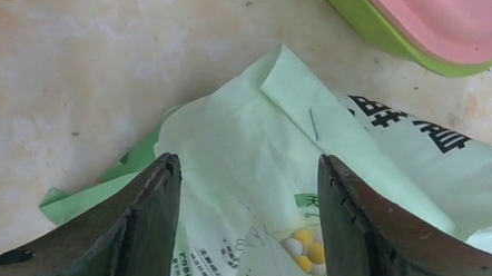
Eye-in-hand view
Input: Where is the bag located at x=426, y=161 left-right relative to the gripper fingers, and how far? [inches] Tell me briefly.
Output: Around 3.4 in to the right.
Input: What forward distance along the tool axis separates the fingertips from the bag located at x=426, y=161? [inches] Tell me briefly.
Output: Around 1.8 in forward.
